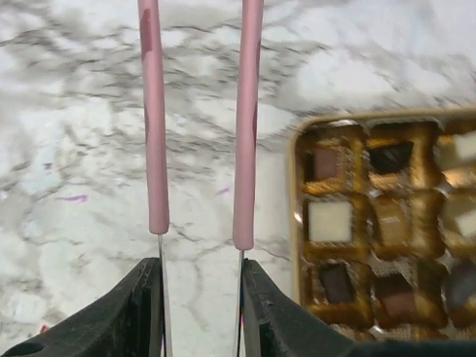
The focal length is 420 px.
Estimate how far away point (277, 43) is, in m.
0.315
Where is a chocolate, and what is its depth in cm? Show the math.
Location: (388, 156)
Edges: (370, 163), (411, 154)
Span in pixels = √((411 - 370)² + (163 - 154)²) = 42 px
Real span ≈ 2.5 cm
Distance from the camera = focal length × real span / span in pixels = 420 × 2.5 / 42 = 25.0 cm
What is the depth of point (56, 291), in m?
0.344
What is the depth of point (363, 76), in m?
0.307
